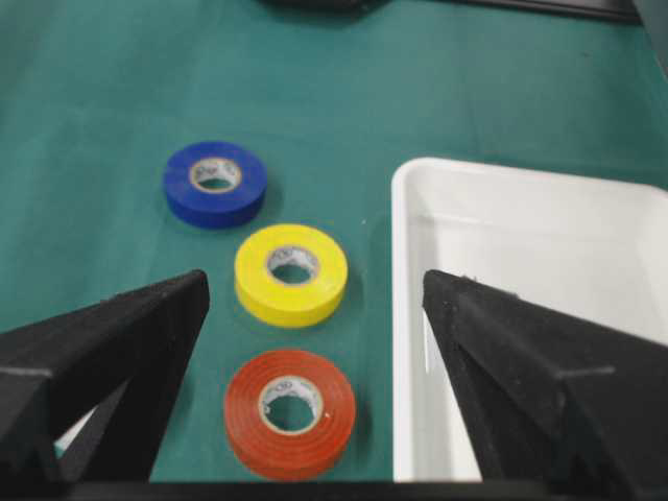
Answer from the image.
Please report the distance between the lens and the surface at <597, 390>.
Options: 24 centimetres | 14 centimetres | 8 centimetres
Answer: 8 centimetres
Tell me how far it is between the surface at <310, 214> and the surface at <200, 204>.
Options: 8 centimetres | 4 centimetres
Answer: 8 centimetres
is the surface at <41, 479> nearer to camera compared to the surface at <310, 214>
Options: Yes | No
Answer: Yes
